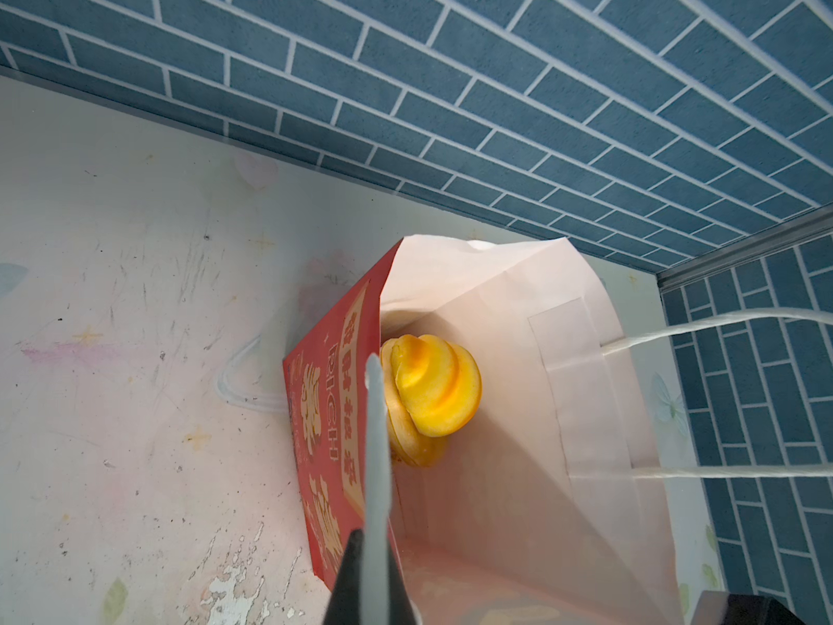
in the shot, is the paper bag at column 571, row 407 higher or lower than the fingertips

In the shot, the paper bag at column 571, row 407 appears higher than the fingertips.

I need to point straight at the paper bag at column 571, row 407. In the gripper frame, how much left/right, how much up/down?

Move the gripper 12.9 cm right and 4.4 cm down.

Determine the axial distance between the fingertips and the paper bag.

It's 11.3 cm.

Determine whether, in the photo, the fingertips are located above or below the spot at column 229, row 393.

In the photo, the fingertips are below the spot at column 229, row 393.

